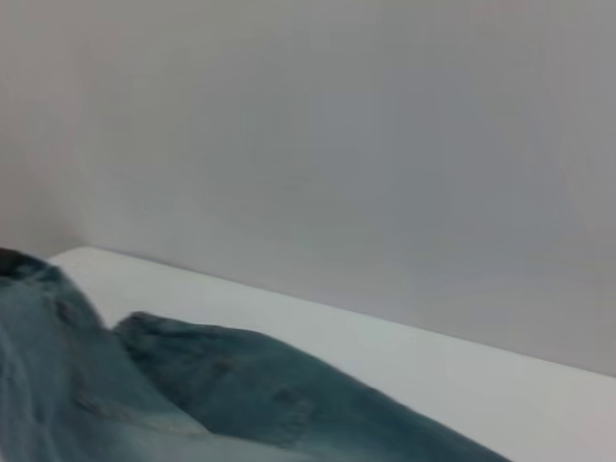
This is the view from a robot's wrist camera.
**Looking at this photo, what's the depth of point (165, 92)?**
Roughly 65.8 cm.

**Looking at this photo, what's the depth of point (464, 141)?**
Roughly 45.5 cm.

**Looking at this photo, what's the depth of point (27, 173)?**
Roughly 95.1 cm.

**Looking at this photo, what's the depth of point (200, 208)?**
Roughly 70.3 cm.

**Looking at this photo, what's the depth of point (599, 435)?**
Roughly 40.4 cm.

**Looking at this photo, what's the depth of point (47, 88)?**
Roughly 80.9 cm.

